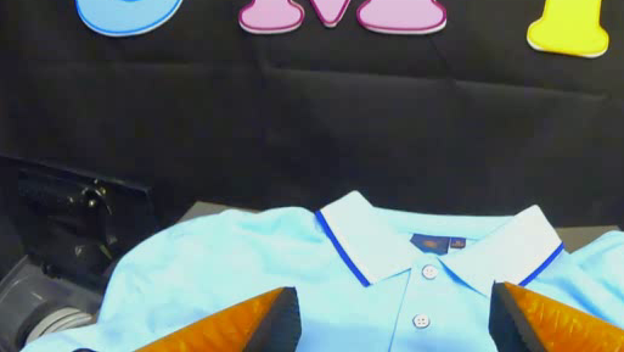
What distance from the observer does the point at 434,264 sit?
0.220 m

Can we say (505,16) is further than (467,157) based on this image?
No

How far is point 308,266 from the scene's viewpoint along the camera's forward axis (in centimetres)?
23.7

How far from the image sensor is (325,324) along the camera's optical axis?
0.196 meters

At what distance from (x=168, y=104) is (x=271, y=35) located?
10.13 inches

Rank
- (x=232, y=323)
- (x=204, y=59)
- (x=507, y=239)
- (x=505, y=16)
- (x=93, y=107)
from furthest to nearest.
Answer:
(x=93, y=107)
(x=204, y=59)
(x=505, y=16)
(x=507, y=239)
(x=232, y=323)

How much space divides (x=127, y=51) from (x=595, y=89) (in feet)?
2.886

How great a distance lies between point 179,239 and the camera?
253 millimetres

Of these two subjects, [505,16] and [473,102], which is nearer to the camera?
[505,16]

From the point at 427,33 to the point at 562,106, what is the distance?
0.284 metres

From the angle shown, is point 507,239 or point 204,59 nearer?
point 507,239

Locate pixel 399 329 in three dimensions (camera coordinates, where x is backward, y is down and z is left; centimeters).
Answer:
(-18.6, 9.1, -4.0)

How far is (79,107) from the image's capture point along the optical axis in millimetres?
766

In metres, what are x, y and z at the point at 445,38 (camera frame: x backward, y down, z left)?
(-0.578, -0.253, -0.210)

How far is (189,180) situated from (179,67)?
0.866 feet

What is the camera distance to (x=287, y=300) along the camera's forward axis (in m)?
0.152

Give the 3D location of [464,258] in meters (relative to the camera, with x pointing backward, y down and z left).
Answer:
(-0.213, 0.057, -0.084)

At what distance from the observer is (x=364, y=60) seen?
2.064 feet

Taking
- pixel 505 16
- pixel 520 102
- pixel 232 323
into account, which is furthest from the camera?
pixel 520 102

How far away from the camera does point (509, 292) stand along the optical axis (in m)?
0.132

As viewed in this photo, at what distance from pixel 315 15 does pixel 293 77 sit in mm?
128

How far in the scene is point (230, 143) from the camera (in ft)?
2.468

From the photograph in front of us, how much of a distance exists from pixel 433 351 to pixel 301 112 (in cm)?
57.8
